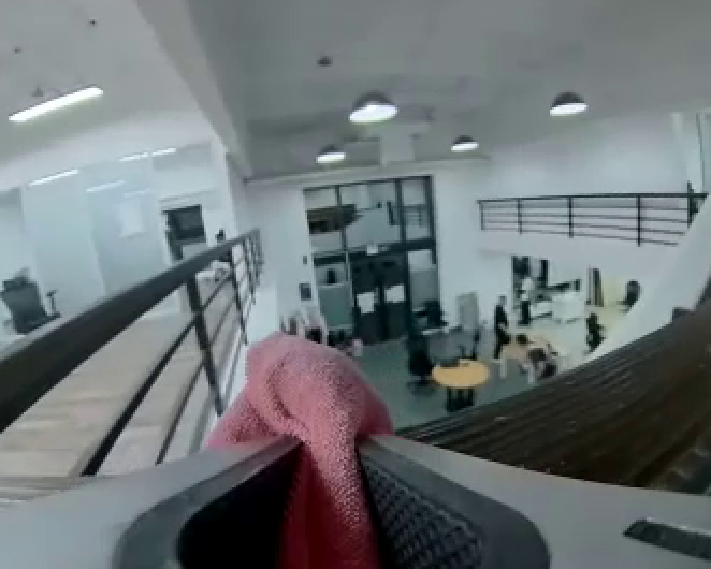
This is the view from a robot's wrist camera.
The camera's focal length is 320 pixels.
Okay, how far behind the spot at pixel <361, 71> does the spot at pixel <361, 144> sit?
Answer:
around 179 centimetres
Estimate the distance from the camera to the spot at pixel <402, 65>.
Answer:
around 466 centimetres
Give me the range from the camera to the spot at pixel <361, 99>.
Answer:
around 327 centimetres
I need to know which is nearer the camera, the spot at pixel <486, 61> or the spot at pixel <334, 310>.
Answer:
the spot at pixel <486, 61>
